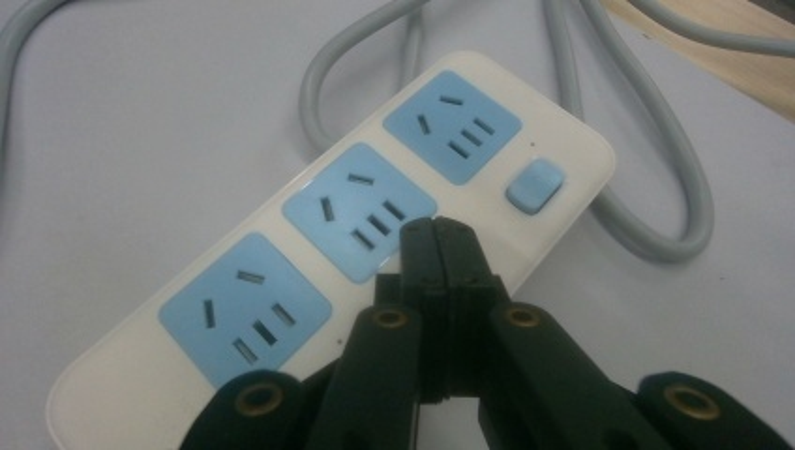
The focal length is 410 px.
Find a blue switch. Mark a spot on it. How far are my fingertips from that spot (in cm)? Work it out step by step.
Where the fingertips would meet: at (429, 248), depth ≈ 11.2 cm
Blue switch: at (535, 186), depth ≈ 12.3 cm
Ahead = object depth - fingertip depth = 12.3 - 11.2 = 1.1 cm
Right of the fingertips ≈ 3.3 cm
Down from the fingertips ≈ -1.8 cm
Distance = sqrt(ahead^2 + right^2 + down^2) = sqrt(1.1^2 + 3.3^2 + (-1.8)^2) = 3.9 cm
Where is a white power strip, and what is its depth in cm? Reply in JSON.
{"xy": [310, 272], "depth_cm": 11.1}
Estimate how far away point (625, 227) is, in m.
0.148
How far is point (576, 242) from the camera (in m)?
0.149
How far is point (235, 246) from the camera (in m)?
0.114
